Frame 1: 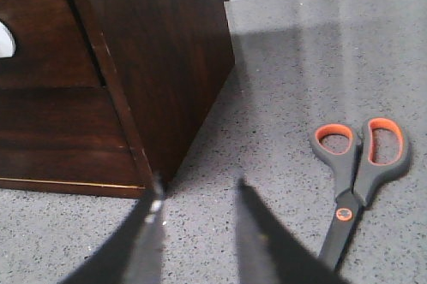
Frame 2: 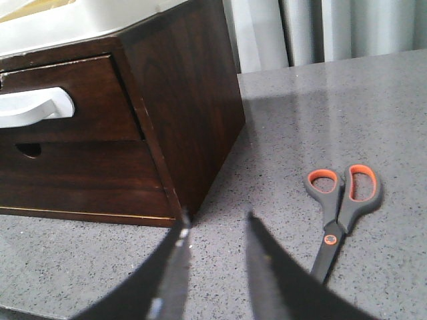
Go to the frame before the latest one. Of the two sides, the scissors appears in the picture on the right.
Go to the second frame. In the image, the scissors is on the right.
